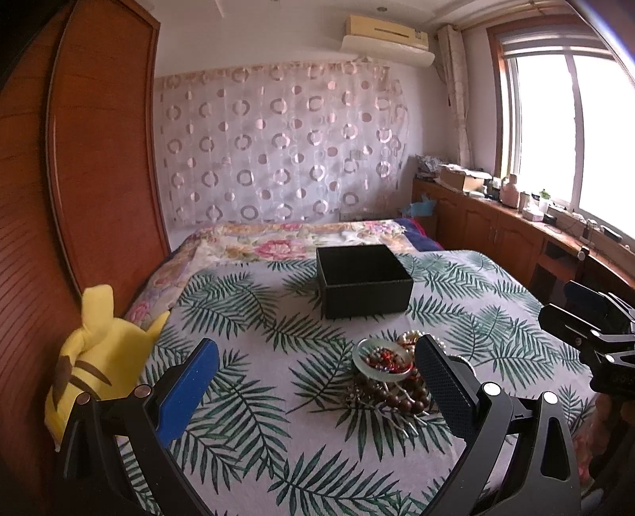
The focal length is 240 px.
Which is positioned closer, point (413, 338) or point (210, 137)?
point (413, 338)

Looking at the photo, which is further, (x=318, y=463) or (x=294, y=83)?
(x=294, y=83)

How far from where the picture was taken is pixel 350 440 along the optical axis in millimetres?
188

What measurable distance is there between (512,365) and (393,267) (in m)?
0.249

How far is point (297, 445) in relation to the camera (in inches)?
7.27

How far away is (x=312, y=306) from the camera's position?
1.218 feet

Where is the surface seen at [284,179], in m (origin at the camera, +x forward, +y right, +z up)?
(2.052, -0.293, 0.803)

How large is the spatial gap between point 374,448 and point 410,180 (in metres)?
2.450

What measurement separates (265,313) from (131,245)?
924mm

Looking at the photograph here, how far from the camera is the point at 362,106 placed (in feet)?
5.935

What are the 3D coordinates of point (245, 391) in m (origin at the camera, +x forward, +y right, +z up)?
(0.238, -0.080, -0.134)

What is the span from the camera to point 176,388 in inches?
2.68

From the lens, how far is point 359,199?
87.09 inches

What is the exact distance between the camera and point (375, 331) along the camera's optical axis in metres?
0.320

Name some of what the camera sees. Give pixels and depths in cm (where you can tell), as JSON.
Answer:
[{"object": "yellow plush toy", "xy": [95, 357]}, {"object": "wooden wardrobe", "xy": [99, 151]}, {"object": "leaf-print bedspread", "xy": [246, 318], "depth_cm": 34.7}]

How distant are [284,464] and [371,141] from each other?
7.581ft

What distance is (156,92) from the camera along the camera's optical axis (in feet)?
4.611

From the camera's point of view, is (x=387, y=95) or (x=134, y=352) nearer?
(x=134, y=352)
